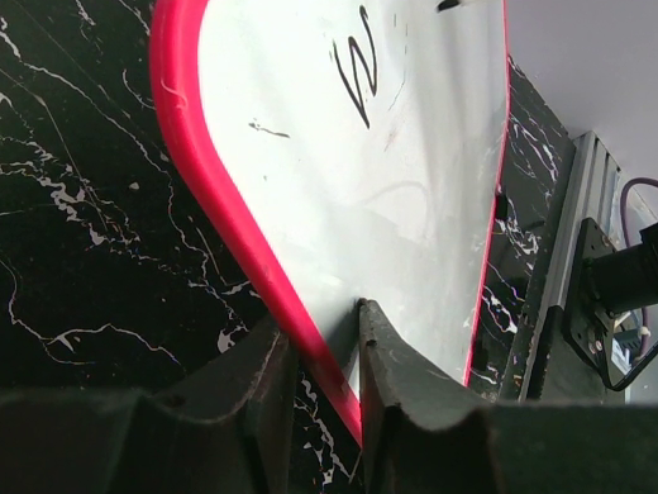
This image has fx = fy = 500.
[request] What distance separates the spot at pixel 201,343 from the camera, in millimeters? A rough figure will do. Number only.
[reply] 253
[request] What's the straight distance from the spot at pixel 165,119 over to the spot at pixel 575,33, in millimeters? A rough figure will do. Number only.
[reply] 738
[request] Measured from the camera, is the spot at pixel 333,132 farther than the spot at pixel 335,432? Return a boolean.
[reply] False
